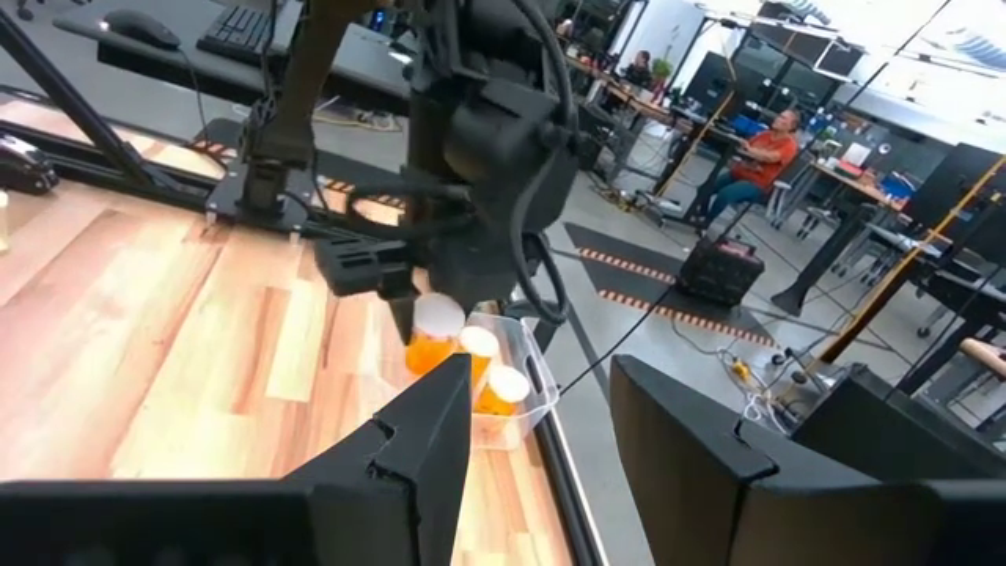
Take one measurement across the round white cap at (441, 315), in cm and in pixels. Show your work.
Physical size ≈ 4.1 cm
Edges: (414, 315), (464, 315)
Size in the image = 464 − 414 = 50 px
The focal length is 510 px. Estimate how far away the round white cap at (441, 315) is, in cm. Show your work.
Depth = focal length × physical size / size in the image = 510 × 4.1 / 50 = 41.8 cm
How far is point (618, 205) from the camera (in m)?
4.78
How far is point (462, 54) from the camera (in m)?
0.30
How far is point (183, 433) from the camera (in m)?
0.42
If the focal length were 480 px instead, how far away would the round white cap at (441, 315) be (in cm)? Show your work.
Depth = focal length × physical size / size in the image = 480 × 4.1 / 50 = 39.4 cm
